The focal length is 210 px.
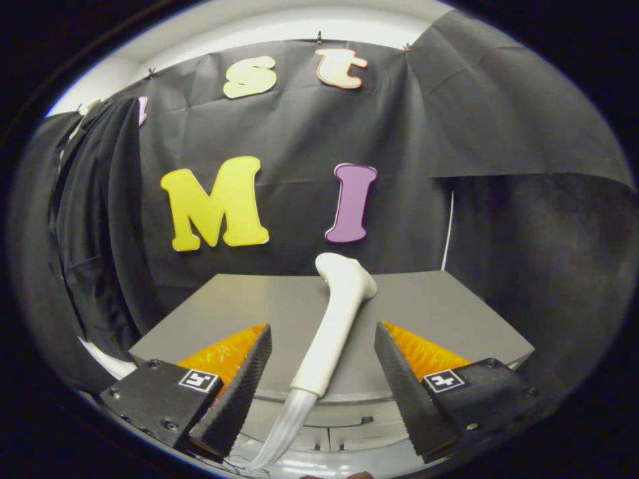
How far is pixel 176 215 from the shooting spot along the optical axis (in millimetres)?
607

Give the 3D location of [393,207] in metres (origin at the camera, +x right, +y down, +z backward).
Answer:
(0.256, -0.131, -0.715)

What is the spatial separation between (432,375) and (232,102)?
0.87m

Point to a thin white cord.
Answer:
(448,230)

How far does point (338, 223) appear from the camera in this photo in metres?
0.72

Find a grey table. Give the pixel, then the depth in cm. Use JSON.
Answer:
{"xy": [454, 313], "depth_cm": 25.8}

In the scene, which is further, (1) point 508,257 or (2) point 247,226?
(2) point 247,226

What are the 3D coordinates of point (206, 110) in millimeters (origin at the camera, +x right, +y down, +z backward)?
(-413, -530, -545)

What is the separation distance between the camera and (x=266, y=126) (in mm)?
598

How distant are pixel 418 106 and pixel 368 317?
786mm

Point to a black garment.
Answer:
(88, 219)

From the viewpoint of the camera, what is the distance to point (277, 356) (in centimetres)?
21.1

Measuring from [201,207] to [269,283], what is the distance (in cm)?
41.1

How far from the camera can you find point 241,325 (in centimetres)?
27.3

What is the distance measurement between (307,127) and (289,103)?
0.13 meters

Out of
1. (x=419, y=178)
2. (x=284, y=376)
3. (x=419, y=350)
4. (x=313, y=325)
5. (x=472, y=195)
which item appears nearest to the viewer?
(x=419, y=350)

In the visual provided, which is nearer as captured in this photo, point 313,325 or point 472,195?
point 313,325

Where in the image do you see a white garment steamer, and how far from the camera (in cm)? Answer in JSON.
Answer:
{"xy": [331, 319], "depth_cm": 21.9}

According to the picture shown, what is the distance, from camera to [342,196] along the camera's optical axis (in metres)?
0.69

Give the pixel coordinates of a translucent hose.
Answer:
[285,425]

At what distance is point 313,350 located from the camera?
179 mm

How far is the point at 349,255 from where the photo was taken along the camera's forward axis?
76.3 centimetres
